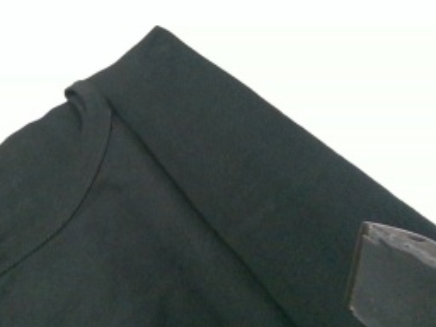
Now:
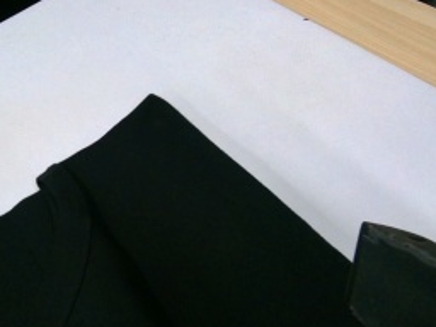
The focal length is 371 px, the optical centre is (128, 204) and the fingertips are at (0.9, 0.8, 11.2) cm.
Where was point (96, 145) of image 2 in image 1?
[114, 66]
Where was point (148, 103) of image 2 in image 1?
[155, 33]
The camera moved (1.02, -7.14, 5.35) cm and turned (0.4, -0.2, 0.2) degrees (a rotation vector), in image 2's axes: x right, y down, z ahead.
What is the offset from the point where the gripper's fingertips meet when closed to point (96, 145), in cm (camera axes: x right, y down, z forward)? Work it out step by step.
Same point in image 1: (114, 66)
Lens distortion: small
With the camera's turn undone = (114, 66) rotated by (-0.4, 0.2, -0.2) degrees = (115, 69)
Shift in y = 69 − 145 = -76 px
Pixels from centre = 69 − 204 = -135 px
Depth = (focal length × move down − pixels from centre × move ahead) / shift = (371 × (-7.14) − (-135) × 5.35) / (-76) = (-2648.94 − (-722.25)) / (-76) = -1926.69 / (-76) = 25.4 cm
Right of the camera = (x − centre x) × depth / focal length = (96 − 128) × 25.4 / 371 = -2.2 cm
Down from the camera = (y − centre y) × depth / focal length = (145 − 204) × 25.4 / 371 = -4.0 cm
Offset = (right, down, depth) − fingertips = (-2.2, -4.0, 25.4) − (0.9, 0.8, 11.2) = (-3.1, -4.8, 14.2) cm
Between the fingers? no
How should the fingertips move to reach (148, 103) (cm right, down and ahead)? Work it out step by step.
Same point in image 1: (155, 33)
Lens distortion: small
With the camera's turn undone = (155, 33) rotated by (-0.4, 0.2, -0.2) degrees = (156, 36)
Shift in y = 36 − 103 = -67 px
Pixels from centre = 36 − 204 = -168 px
Depth = (focal length × move down − pixels from centre × move ahead) / shift = (371 × (-7.14) − (-168) × 5.35) / (-67) = (-2648.94 − (-898.8)) / (-67) = -1750.14 / (-67) = 26.1 cm
Right of the camera = (x − centre x) × depth / focal length = (148 − 128) × 26.1 / 371 = 1.4 cm
Down from the camera = (y − centre y) × depth / focal length = (103 − 204) × 26.1 / 371 = -7.1 cm
Offset = (right, down, depth) − fingertips = (1.4, -7.1, 26.1) − (0.9, 0.8, 11.2) = (0.5, -7.9, 14.9) cm
Between the fingers? no
